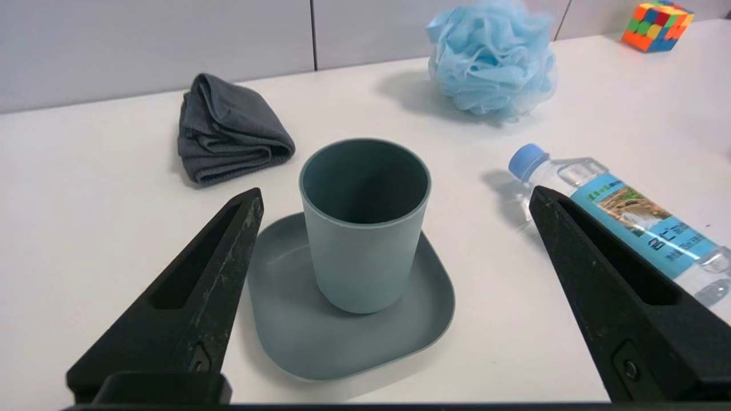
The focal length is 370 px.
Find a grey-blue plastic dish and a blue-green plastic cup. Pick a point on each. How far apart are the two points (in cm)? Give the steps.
Grey-blue plastic dish: at (354, 359), depth ~ 23.5 cm
Blue-green plastic cup: at (365, 257), depth ~ 19.6 cm
Offset across the image ~ 7.2 cm
Depth offset = 23.5 - 19.6 = 3.9 cm
Straight-line distance = sqrt(offset across the image**2 + depth offset**2) = sqrt(7.2**2 + 3.9**2) = 8.2 cm
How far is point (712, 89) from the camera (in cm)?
49.7
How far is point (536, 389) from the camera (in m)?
0.228
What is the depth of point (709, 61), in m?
0.559
